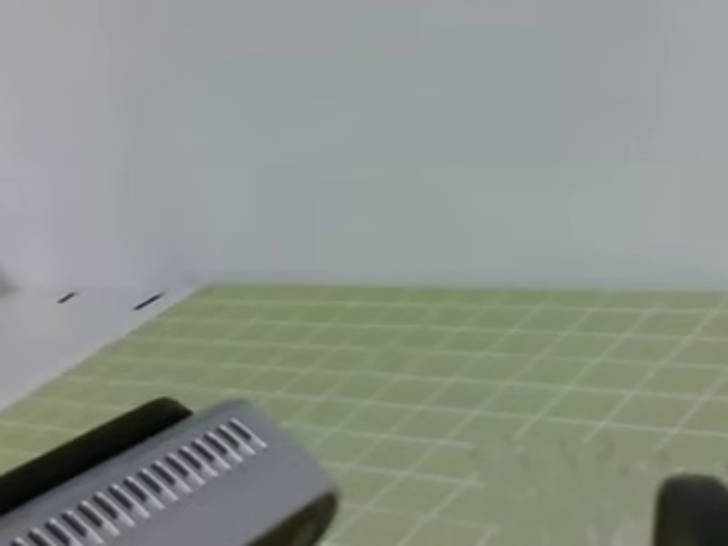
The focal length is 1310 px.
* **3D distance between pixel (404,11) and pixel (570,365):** 11.2 inches
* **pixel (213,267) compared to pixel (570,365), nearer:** Pixel (570,365)
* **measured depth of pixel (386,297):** 42.0 inches
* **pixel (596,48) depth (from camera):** 34.4 inches
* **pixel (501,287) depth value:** 40.0 inches
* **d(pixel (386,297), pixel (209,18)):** 10.5 inches
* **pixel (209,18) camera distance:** 41.8 inches
